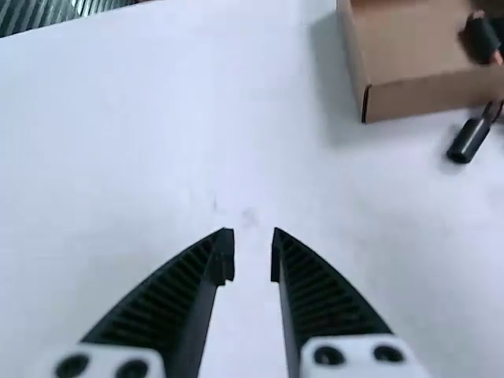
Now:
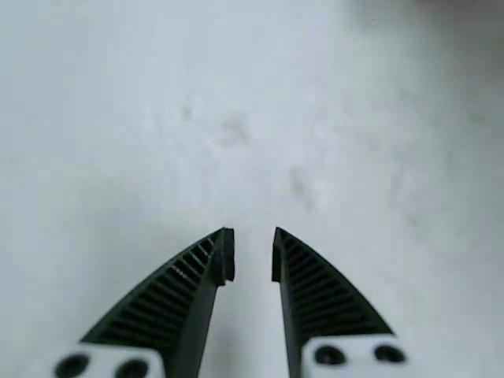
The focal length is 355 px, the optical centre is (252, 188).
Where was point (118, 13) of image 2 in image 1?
[157, 128]
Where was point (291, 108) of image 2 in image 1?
[289, 209]
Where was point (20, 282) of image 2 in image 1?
hidden
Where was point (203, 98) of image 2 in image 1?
[226, 199]
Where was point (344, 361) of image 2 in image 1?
on the gripper
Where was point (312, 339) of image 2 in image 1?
on the gripper
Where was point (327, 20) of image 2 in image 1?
[311, 144]
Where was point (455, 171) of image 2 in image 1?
[397, 258]
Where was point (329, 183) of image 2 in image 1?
hidden
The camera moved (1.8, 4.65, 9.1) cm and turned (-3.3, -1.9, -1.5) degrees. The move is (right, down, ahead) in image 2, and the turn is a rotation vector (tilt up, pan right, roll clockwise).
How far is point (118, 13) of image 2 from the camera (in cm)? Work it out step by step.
In image 1: (157, 128)
Lens distortion: small
Corrected for the turn = (157, 128) rotated by (3.3, 1.9, 1.5) degrees = (170, 105)
Shift in y = 105 − 13 = 92 px
Pixels from centre = 105 − 188 = -83 px
Depth = (focal length × move down − pixels from centre × move ahead) / shift = (355 × 4.65 − (-83) × 9.1) / 92 = (1650.75 − (-755.3)) / 92 = 2406.05 / 92 = 26.2 cm
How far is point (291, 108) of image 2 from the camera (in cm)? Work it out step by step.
In image 1: (289, 209)
Lens distortion: small
Corrected for the turn = (289, 209) rotated by (3.3, 1.9, 1.5) degrees = (301, 190)
Shift in y = 190 − 108 = 82 px
Pixels from centre = 190 − 188 = 2 px
Depth = (focal length × move down − pixels from centre × move ahead) / shift = (355 × 4.65 − 2 × 9.1) / 82 = (1650.75 − 18.2) / 82 = 1632.55 / 82 = 19.9 cm
